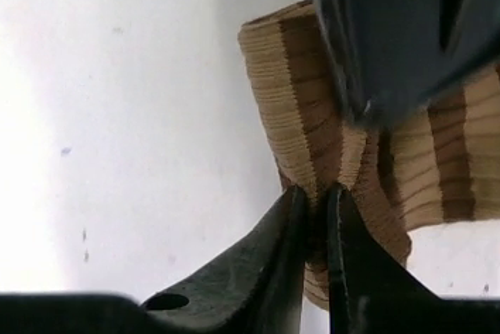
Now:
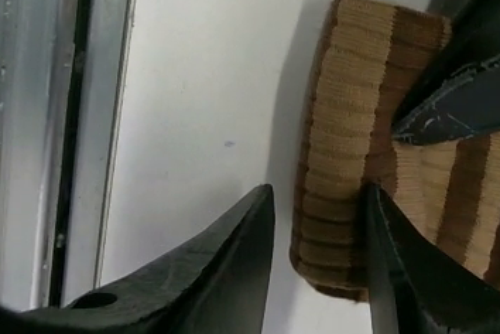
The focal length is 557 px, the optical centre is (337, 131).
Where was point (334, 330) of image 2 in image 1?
hidden
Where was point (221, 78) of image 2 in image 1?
[37, 91]
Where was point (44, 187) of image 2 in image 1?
out of view
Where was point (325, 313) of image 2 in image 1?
hidden
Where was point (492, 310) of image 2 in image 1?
on the gripper
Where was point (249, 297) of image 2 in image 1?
on the gripper
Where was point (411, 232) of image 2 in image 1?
on the gripper
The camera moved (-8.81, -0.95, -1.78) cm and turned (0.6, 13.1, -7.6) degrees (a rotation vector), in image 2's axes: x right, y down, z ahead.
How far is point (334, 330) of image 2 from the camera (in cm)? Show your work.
Match in image 1: hidden, so can't triangulate
Depth by eye ~ 19.7 cm
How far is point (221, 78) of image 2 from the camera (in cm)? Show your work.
Match in image 1: (37, 91)
Lens distortion: small
With the camera's turn undone = (37, 91) rotated by (-0.6, -13.1, 7.6) degrees = (-144, 35)
Disparity in x = -144 - 221 = -365 px
Pixels from centre = -144 - 337 = -481 px
Depth = (focal length * move right - pixels from centre * move ahead) / disparity = (557 * (-8.81) - (-481) * (-1.78)) / (-365) = (-4907.17 - 856.18) / (-365) = -5763.35 / (-365) = 15.8 cm
